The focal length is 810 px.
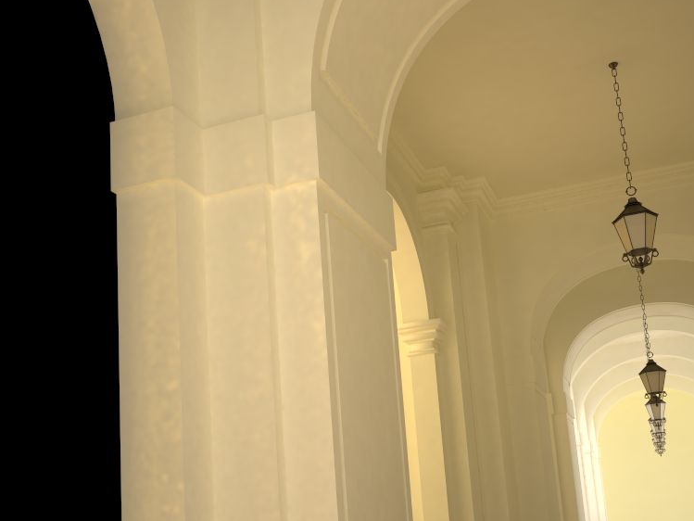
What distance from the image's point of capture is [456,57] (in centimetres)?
940

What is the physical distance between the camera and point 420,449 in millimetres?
10683

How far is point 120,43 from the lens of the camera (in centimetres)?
508

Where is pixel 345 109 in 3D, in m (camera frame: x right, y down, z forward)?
(-0.01, -1.01, 5.71)

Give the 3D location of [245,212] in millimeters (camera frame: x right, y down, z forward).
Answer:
(-599, -271, 4913)

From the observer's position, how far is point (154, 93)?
4997mm

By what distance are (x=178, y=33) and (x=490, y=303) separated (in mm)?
8125

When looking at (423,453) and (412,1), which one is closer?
(412,1)

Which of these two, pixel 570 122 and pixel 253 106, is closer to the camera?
pixel 253 106

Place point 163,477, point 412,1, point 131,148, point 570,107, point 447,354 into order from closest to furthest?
point 163,477 → point 131,148 → point 412,1 → point 570,107 → point 447,354

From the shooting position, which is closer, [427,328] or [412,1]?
[412,1]

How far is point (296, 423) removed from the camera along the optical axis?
178 inches

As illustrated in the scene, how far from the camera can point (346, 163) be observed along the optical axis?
212 inches

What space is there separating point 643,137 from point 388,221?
22.3 ft

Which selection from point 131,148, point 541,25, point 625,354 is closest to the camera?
point 131,148

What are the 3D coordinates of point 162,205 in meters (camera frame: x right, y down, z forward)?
(-1.05, -0.30, 4.77)

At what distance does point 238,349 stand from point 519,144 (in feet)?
25.4

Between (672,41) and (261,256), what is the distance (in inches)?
259

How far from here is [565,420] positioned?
1642cm

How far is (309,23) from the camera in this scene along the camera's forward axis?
5.24 m

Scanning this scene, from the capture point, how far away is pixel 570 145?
457 inches

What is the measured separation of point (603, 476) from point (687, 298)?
22.6m

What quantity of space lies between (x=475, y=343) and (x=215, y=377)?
25.5 feet
